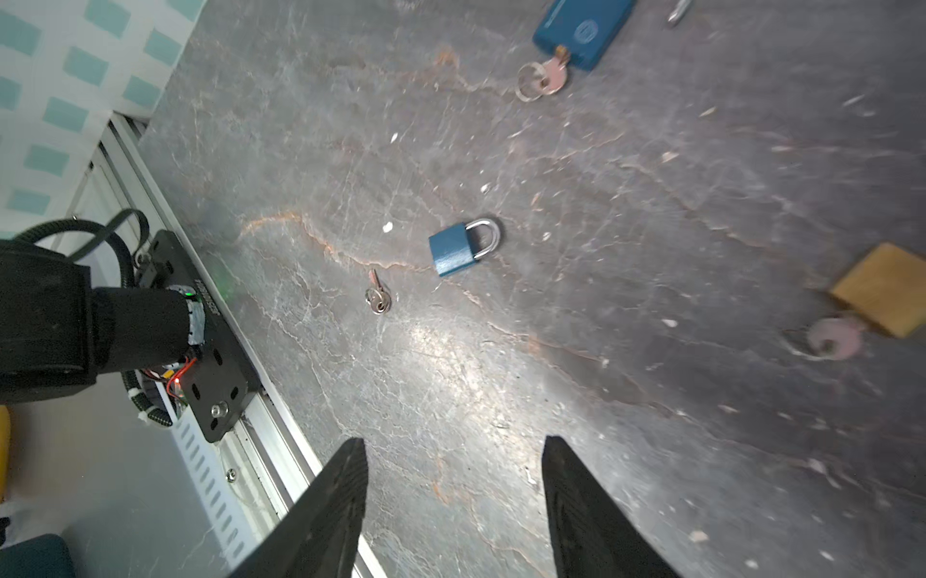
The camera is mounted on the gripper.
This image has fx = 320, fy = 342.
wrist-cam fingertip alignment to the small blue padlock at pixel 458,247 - right 4 millimetres and up 16 millimetres
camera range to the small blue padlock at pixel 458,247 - 191 millimetres
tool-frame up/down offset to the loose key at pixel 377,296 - down 24 millimetres
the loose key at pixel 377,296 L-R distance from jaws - left 51 millimetres
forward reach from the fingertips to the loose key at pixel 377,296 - 132 millimetres
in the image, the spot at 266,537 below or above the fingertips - below
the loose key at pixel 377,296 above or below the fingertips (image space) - above
